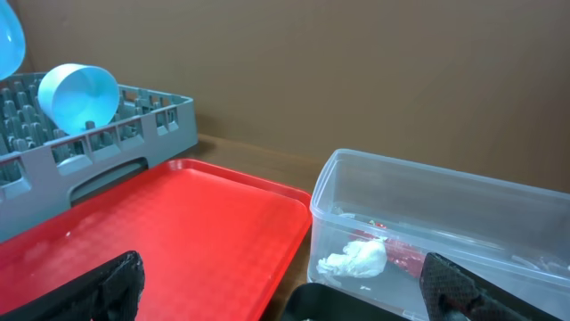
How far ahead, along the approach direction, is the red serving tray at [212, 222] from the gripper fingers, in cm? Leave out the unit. 25.7
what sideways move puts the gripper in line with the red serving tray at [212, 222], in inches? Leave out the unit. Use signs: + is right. -3.9
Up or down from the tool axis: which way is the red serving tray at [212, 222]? down
